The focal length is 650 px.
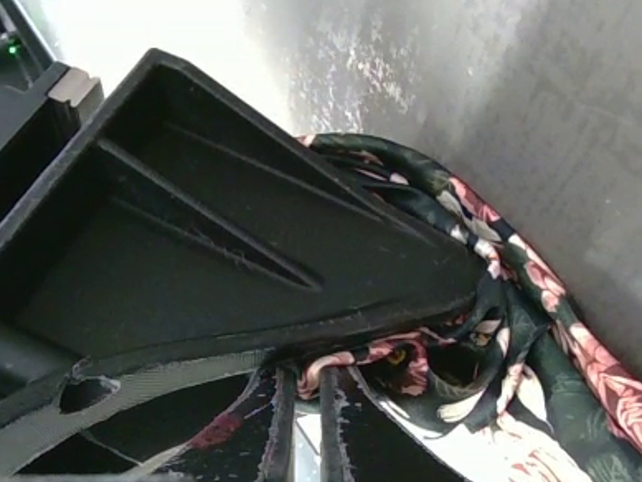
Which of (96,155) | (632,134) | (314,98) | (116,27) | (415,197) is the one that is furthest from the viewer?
(116,27)

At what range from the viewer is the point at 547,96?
0.107m

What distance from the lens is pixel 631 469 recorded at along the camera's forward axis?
112 millimetres

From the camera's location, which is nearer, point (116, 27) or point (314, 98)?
point (314, 98)

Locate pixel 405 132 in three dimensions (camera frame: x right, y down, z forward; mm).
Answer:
(19, -24, 145)

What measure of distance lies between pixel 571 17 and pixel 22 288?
0.321 feet

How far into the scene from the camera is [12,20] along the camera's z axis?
50.0 cm

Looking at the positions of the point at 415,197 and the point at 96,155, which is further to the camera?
the point at 415,197

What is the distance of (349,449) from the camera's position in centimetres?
8.5

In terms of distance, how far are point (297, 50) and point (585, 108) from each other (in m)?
0.088

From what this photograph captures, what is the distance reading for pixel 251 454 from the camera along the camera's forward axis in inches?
3.29

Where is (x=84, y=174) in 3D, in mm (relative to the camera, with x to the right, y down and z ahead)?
(-42, -12, 116)

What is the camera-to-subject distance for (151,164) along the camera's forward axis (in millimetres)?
126

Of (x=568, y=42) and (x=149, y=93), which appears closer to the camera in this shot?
(x=568, y=42)

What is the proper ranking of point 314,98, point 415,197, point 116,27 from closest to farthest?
point 415,197 → point 314,98 → point 116,27

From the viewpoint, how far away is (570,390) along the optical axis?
0.122m

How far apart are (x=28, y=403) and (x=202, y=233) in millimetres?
41

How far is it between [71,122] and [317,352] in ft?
0.222

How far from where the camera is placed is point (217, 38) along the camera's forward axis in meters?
0.211

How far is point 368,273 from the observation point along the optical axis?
0.404ft

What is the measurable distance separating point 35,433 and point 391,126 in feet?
0.313

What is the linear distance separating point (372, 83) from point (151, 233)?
0.201ft

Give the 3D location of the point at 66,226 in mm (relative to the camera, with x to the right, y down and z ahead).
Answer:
(-45, -2, 115)
